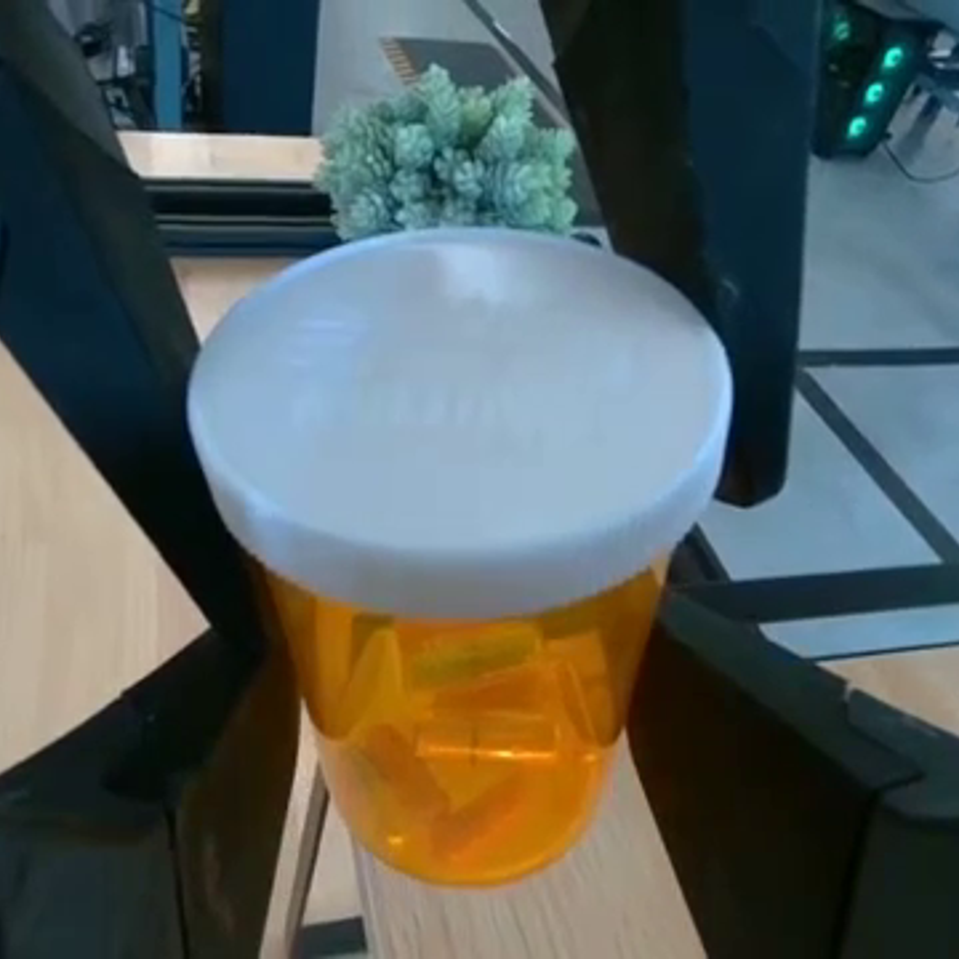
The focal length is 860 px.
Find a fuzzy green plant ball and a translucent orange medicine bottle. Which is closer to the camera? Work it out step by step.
Fuzzy green plant ball: at (443, 158), depth ≈ 46.5 cm
Translucent orange medicine bottle: at (462, 387), depth ≈ 8.0 cm
Compare the depths: 8.0 < 46.5
Closer to the camera: translucent orange medicine bottle
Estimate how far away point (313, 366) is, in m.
0.083
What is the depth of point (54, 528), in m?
0.397
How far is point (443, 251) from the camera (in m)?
0.097
